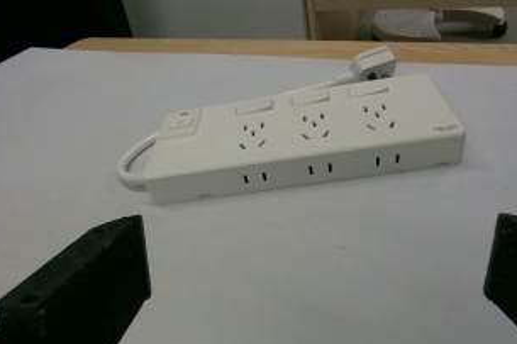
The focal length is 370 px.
In this picture, how far from the camera is the power strip near x=375, y=127? -> 24 cm
